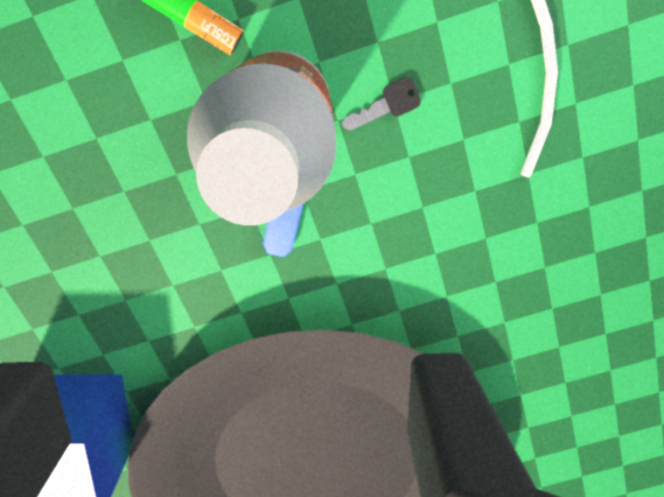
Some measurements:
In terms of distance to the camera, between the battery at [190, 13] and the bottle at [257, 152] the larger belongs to the battery.
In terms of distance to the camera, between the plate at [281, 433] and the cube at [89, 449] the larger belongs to the plate.
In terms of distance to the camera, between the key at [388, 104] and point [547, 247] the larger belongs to point [547, 247].
